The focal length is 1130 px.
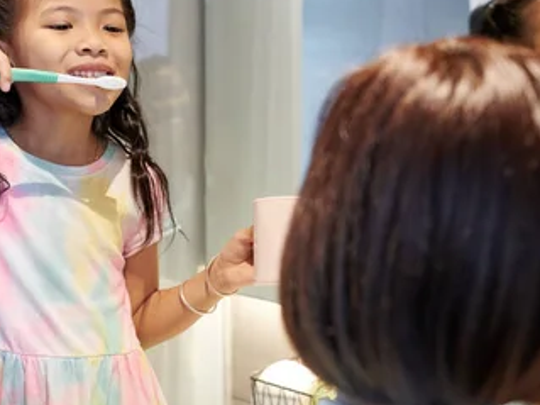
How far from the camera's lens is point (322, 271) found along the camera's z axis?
503 mm

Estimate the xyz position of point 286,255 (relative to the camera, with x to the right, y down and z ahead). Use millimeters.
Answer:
(8, 24, 525)

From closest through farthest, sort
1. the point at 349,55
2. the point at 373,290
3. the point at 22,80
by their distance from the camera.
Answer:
the point at 373,290
the point at 22,80
the point at 349,55

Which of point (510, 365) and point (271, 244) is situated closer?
point (510, 365)

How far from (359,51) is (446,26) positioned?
0.17 meters

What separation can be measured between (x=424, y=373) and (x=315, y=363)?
6 cm

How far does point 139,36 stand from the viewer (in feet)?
5.12

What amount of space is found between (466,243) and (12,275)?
0.65 meters

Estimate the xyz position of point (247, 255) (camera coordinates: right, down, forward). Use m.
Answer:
(-0.02, 0.05, 1.14)

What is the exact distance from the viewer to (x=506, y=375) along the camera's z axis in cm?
50

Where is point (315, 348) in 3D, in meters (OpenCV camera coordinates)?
(0.02, 0.07, 0.52)

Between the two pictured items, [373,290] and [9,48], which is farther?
[9,48]

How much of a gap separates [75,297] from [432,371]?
61cm

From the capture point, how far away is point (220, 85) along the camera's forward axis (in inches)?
63.2

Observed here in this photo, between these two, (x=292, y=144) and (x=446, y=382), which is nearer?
(x=446, y=382)

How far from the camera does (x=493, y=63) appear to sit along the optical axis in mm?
511

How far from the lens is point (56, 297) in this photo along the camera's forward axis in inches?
41.2

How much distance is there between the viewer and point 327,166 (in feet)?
1.67

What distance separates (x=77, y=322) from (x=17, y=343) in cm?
6

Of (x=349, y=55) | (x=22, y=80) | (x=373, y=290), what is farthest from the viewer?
(x=349, y=55)

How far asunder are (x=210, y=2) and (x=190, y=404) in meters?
0.57

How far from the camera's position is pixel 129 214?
1111 millimetres

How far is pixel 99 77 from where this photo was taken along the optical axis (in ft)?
3.46
